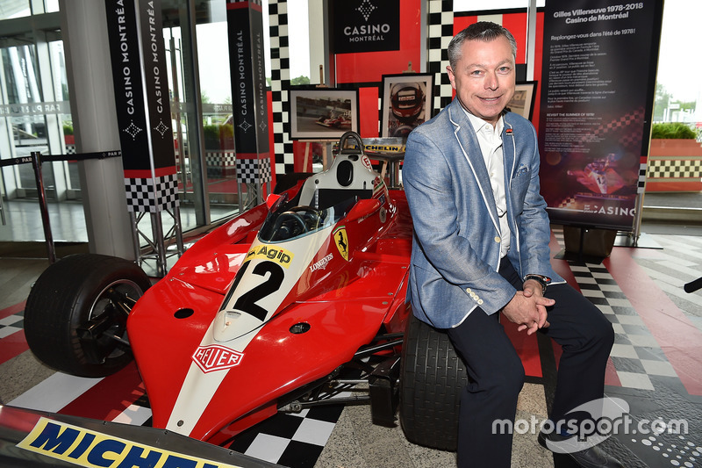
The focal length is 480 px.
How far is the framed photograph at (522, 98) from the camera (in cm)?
474.6
